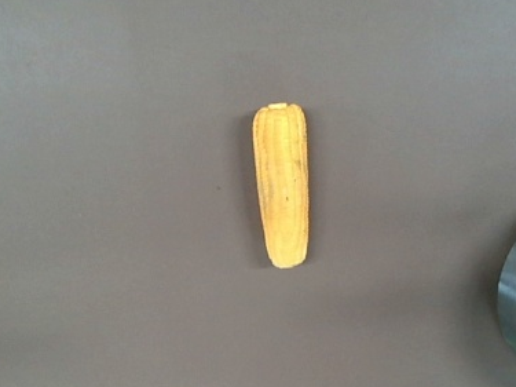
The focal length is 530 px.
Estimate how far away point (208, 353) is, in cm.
58.8
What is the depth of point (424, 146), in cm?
53.4
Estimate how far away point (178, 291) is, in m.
0.56
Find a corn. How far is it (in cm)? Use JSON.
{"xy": [280, 124], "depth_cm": 47.7}
